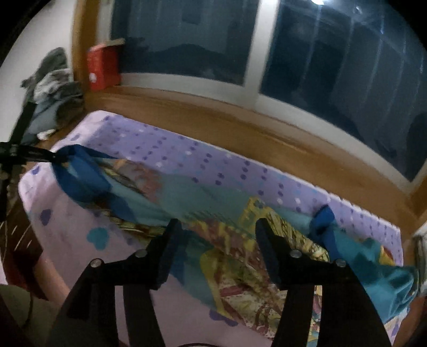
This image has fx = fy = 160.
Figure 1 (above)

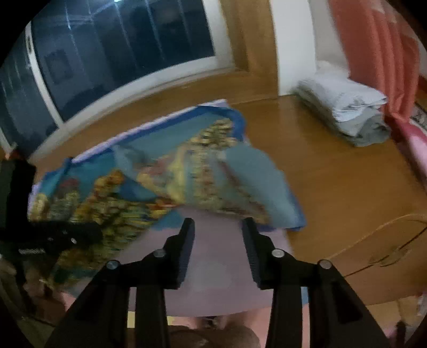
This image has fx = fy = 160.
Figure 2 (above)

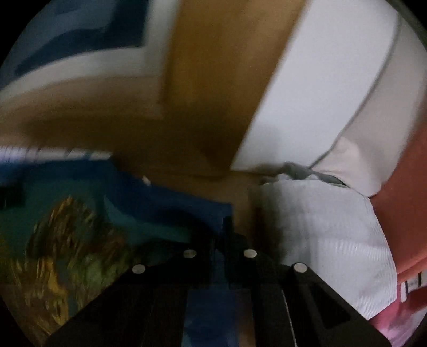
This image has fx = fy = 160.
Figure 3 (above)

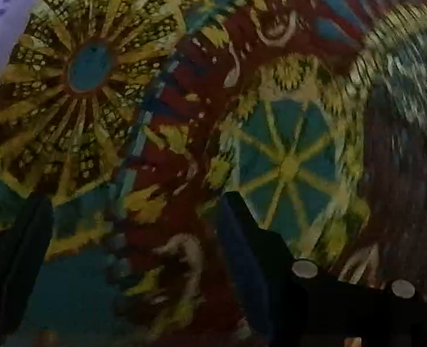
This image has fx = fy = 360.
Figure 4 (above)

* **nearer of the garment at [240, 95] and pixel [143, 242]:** Pixel [143, 242]
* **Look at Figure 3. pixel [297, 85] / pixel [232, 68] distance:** 8 cm
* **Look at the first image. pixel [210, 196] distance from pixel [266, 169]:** 16 cm
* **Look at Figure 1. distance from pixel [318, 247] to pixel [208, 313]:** 17 cm
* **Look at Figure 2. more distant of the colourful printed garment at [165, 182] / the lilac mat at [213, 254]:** The colourful printed garment
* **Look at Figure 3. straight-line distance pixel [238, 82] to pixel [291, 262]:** 17 cm
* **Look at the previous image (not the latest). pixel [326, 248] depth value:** 11 cm
